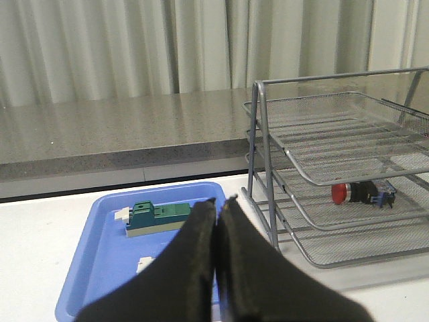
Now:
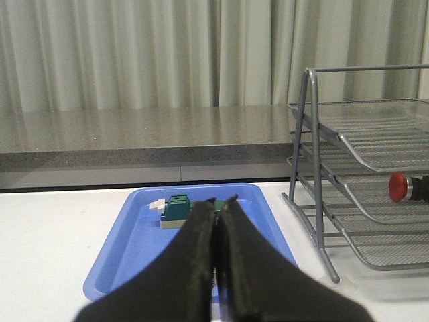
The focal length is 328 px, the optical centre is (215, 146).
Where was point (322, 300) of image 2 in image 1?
on the gripper
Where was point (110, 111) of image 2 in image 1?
[67, 104]
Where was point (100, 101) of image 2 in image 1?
[54, 94]
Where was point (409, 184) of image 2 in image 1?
[348, 189]
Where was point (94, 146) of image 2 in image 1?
[53, 153]
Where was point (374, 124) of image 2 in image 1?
[322, 122]
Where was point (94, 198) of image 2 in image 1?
[58, 207]
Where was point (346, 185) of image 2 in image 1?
[292, 195]
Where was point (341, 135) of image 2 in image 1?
[287, 151]
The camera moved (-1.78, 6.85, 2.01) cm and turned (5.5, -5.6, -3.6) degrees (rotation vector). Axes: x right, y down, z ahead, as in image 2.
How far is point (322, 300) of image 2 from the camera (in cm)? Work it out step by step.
Same point in image 1: it moves with the camera, so can't triangulate
Depth: about 6.2 cm
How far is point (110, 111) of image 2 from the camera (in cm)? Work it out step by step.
Same point in image 1: (67, 104)
Lens distortion: small
Corrected for the turn = (67, 104) rotated by (-5.5, 5.6, 3.6) degrees = (107, 129)
Parallax in y = 129 - 111 = 18 px
Pixels from centre = 129 - 146 = -17 px
Depth = (focal length * move down - pixels from centre * move ahead) / parallax = (328 * 6.85 - (-17) * 2.01) / 18 = (2246.8 - (-34.17)) / 18 = 2280.97 / 18 = 126.7 cm
